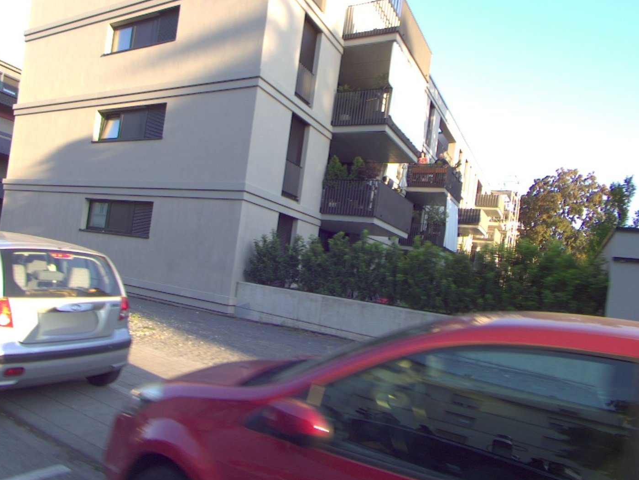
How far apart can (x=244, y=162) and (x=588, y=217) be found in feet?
174

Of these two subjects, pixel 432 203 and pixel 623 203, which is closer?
pixel 623 203

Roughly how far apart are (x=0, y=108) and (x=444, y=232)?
96.1 ft

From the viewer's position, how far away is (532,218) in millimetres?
53783

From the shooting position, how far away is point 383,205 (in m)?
14.9

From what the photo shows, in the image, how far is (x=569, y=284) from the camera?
27.5 ft

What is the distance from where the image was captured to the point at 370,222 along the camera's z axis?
1456cm

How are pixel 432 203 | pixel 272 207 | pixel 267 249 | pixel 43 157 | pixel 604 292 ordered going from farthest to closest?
pixel 432 203, pixel 43 157, pixel 272 207, pixel 267 249, pixel 604 292

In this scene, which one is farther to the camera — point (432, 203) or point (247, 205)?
point (432, 203)

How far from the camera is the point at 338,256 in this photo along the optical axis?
10.8m

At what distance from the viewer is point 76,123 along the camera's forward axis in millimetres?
15555

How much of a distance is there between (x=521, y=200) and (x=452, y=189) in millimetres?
36652

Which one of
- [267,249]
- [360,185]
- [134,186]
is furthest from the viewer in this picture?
[360,185]

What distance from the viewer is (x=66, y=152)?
51.4 ft

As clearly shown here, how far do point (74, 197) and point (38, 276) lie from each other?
12.7 metres

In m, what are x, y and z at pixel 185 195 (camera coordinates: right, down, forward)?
(-3.78, -1.20, 12.54)

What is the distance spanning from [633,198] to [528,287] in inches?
435

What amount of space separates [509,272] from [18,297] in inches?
313

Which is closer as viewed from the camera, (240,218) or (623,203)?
(240,218)

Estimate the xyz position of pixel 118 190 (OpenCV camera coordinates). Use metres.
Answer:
(-6.37, -1.52, 14.01)

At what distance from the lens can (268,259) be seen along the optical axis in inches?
454

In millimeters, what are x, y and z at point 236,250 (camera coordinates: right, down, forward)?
(-2160, 275, 11526)

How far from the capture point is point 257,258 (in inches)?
465
